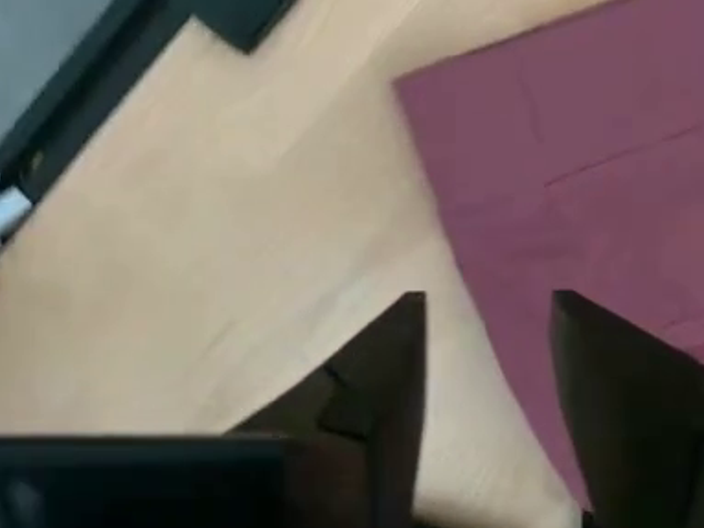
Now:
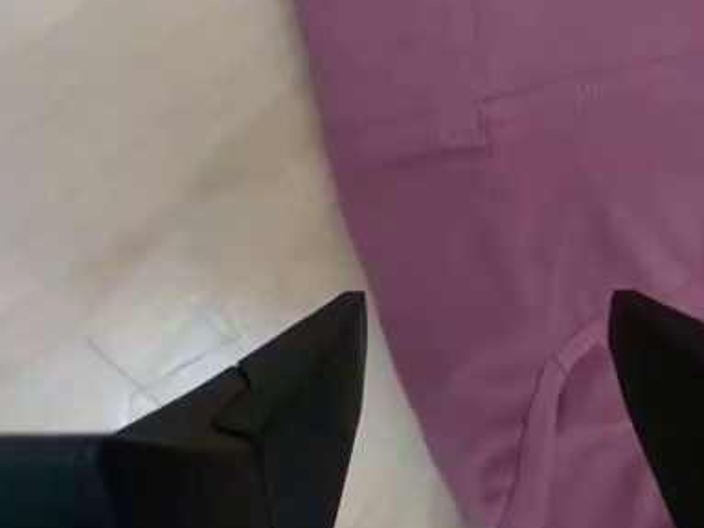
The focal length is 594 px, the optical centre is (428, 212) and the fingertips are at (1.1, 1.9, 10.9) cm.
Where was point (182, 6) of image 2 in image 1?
[342, 147]
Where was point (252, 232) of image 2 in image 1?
[402, 285]
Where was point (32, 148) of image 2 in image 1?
[261, 242]
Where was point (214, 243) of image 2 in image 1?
[378, 293]
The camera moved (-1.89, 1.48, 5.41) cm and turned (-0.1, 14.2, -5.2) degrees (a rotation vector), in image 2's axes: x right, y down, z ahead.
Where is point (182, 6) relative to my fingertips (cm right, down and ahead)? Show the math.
Same point in image 1: (342, 147)
Lens distortion: small
Corrected for the turn = (342, 147) rotated by (0.1, -14.2, 5.2) degrees = (190, 126)
Disparity in y = 126 − 6 = 120 px
Pixels from centre = 126 − 212 = -86 px
Depth = (focal length × move down − pixels from centre × move ahead) / disparity = (594 × 1.48 − (-86) × 5.41) / 120 = (879.12 − (-465.26)) / 120 = 1344.38 / 120 = 11.2 cm
Right of the camera = (x − centre x) × depth / focal length = (182 − 428) × 11.2 / 594 = -4.6 cm
Down from the camera = (y − centre y) × depth / focal length = (6 − 212) × 11.2 / 594 = -3.9 cm
Offset = (right, down, depth) − fingertips = (-4.6, -3.9, 11.2) − (1.1, 1.9, 10.9) = (-5.7, -5.8, 0.3) cm
Between the fingers? no
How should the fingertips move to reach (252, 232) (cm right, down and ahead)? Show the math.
Same point in image 1: (402, 285)
Lens distortion: small
Corrected for the turn = (402, 285) rotated by (0.1, -14.2, 5.2) degrees = (243, 277)
Disparity in y = 277 − 232 = 45 px
Pixels from centre = 277 − 212 = 65 px
Depth = (focal length × move down − pixels from centre × move ahead) / disparity = (594 × 1.48 − 65 × 5.41) / 45 = (879.12 − 351.65) / 45 = 527.47 / 45 = 11.7 cm
Right of the camera = (x − centre x) × depth / focal length = (252 − 428) × 11.7 / 594 = -3.5 cm
Down from the camera = (y − centre y) × depth / focal length = (232 − 212) × 11.7 / 594 = 0.4 cm
Offset = (right, down, depth) − fingertips = (-3.5, 0.4, 11.7) − (1.1, 1.9, 10.9) = (-4.6, -1.5, 0.8) cm
Between the fingers? maybe
